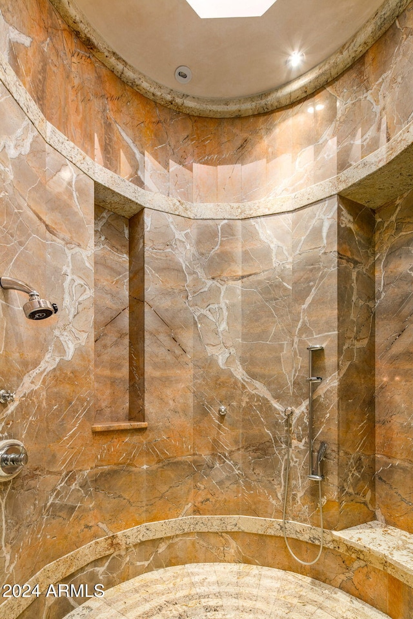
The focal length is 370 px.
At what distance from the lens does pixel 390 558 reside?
71.1 inches

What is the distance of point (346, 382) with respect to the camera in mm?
2178

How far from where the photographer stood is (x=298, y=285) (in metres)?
2.34

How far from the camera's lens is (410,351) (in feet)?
7.07

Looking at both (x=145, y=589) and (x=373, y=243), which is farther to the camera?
(x=373, y=243)

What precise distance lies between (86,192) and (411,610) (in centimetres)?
260

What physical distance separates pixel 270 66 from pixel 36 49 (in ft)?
4.47

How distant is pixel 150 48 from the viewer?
7.18 ft

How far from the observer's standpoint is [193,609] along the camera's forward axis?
1.89m

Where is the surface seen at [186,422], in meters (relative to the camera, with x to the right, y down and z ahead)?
(-0.13, 0.74, 2.42)

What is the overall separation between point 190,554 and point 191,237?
6.74 ft

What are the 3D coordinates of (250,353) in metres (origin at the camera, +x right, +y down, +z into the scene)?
(0.29, 0.29, 2.45)

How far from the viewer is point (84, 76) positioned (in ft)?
6.84

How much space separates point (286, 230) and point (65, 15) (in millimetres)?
1686

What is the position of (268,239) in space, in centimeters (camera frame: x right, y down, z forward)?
(41, -47, 247)

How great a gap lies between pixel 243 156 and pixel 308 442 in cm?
194

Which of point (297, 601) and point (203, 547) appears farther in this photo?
point (203, 547)

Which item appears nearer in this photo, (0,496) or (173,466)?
(0,496)

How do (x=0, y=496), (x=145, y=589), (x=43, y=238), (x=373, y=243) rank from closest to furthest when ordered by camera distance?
1. (x=0, y=496)
2. (x=43, y=238)
3. (x=145, y=589)
4. (x=373, y=243)

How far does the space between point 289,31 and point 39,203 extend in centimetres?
168

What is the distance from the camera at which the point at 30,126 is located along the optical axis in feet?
5.27

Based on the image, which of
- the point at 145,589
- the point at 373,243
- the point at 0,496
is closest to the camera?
the point at 0,496

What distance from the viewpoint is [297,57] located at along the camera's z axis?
87.8 inches
